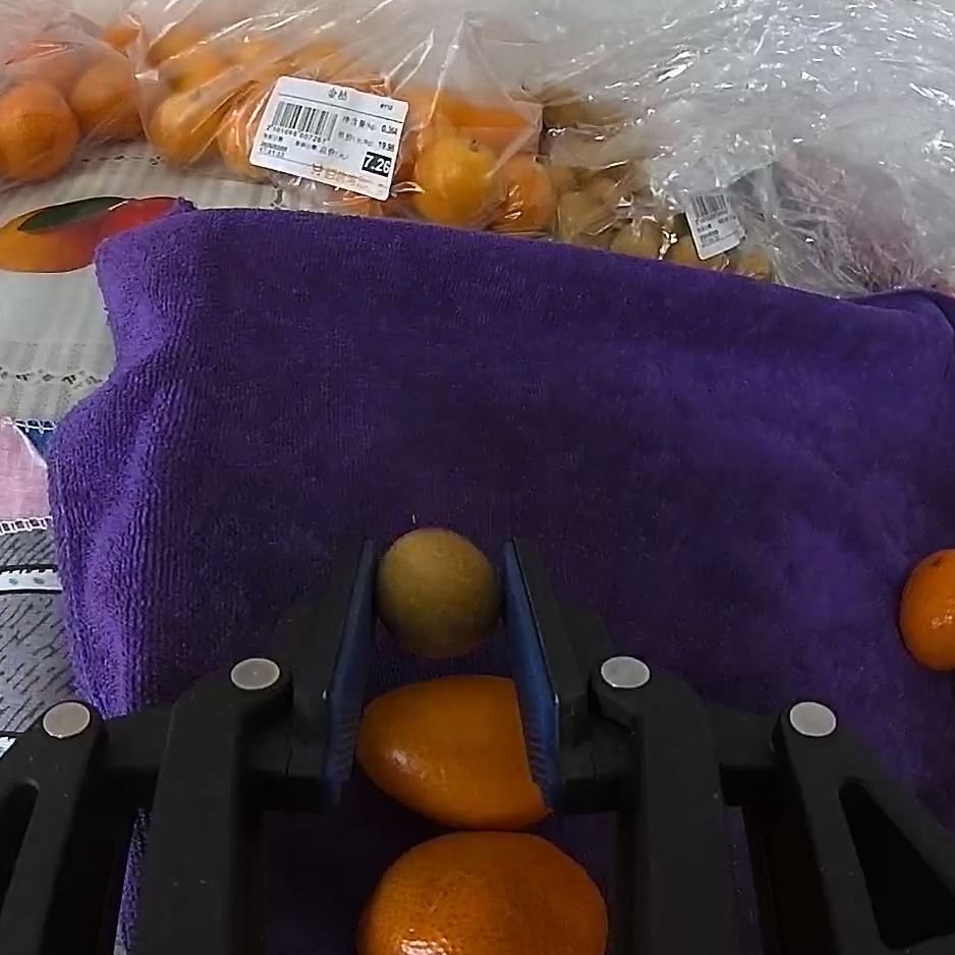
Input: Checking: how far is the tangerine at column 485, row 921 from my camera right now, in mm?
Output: around 69 mm
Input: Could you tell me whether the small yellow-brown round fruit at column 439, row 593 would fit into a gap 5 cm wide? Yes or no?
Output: yes
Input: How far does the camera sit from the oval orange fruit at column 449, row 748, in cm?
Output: around 9.6 cm
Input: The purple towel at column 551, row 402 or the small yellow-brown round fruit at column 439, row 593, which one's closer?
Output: the small yellow-brown round fruit
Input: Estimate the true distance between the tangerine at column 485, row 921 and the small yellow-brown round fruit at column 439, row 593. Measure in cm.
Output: around 5.6 cm
